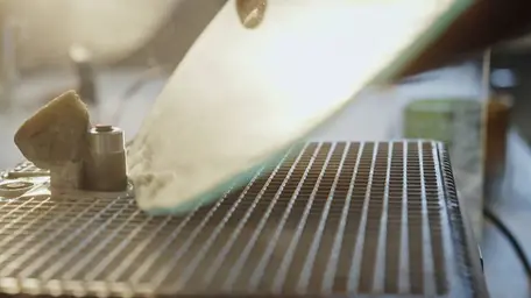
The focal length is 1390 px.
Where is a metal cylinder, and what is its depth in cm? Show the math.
Pixel: (106, 160)
Edges: (105, 126), (106, 191)
Apparent size = √((106 - 105)² + (191 - 126)²) = 65 px
Real size ≈ 3.1 cm
Depth = focal length · real size / apparent size = 1390 · 3.1 / 65 = 66.3 cm
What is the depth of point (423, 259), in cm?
53.7
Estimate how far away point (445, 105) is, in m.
0.865
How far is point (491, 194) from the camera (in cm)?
87.9
